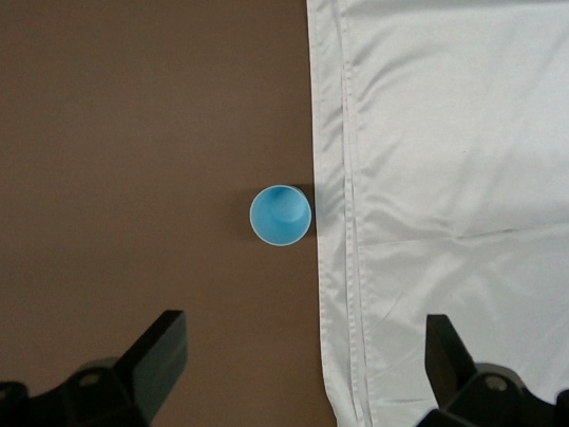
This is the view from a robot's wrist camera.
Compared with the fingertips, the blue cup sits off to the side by 6.5 cm to the left.
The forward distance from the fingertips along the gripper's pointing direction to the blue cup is 42.8 cm.
